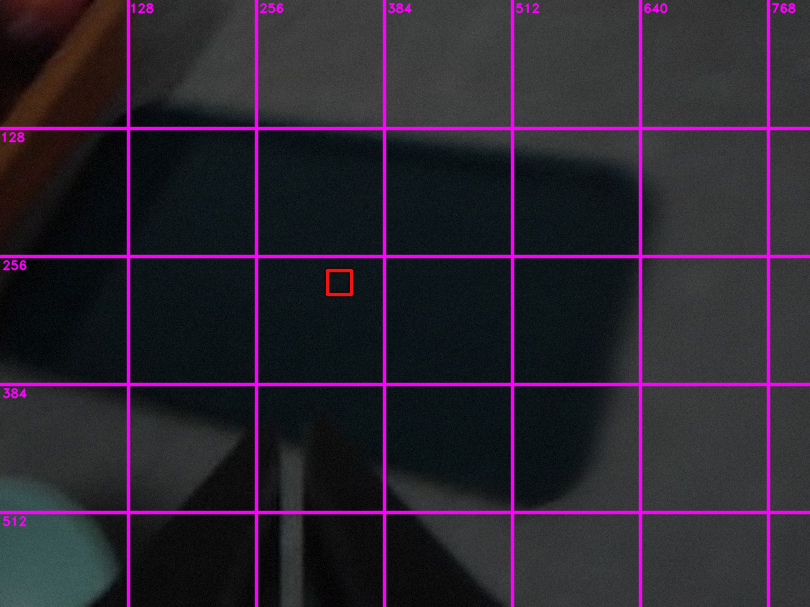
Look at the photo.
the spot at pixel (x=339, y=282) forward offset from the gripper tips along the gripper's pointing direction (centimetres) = 31.9
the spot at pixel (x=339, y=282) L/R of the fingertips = right
